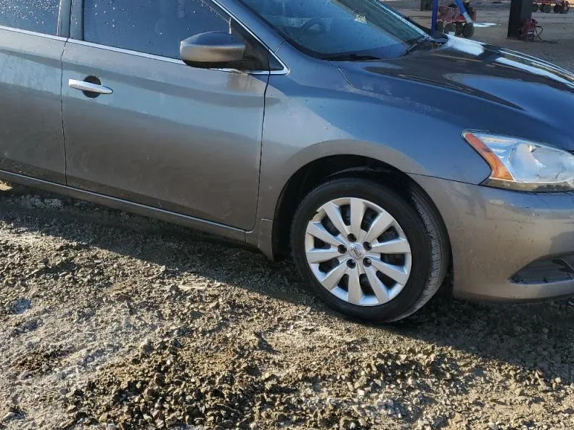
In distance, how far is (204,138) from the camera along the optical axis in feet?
11.5

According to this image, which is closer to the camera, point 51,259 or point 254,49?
point 254,49

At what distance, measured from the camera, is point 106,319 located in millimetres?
3378

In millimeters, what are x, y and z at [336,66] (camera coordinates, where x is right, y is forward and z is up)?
(227, 3353, 688)

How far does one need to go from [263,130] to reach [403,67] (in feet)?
2.46

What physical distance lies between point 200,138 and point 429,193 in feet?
3.73

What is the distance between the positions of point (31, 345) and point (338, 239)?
1.44 metres

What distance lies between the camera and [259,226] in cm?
352

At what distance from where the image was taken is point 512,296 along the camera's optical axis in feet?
10.3

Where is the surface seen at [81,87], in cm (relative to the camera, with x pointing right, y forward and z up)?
(-109, 378, 68)

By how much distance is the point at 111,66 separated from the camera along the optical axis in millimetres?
3714

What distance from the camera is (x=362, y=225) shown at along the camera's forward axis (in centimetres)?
326

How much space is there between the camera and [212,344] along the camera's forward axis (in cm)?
322

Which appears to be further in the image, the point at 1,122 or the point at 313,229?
the point at 1,122

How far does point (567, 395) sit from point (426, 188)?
0.98 metres

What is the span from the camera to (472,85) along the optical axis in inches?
132

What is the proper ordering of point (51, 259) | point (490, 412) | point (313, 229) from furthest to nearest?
point (51, 259) → point (313, 229) → point (490, 412)

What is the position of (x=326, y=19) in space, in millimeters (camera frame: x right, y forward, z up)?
(212, 3858, 1045)

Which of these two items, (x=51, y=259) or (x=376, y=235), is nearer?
(x=376, y=235)

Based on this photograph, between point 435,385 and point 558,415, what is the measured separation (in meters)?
0.46

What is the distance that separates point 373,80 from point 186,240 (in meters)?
1.62

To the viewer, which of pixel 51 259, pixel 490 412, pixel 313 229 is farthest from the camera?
pixel 51 259

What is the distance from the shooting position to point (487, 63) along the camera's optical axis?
3822mm
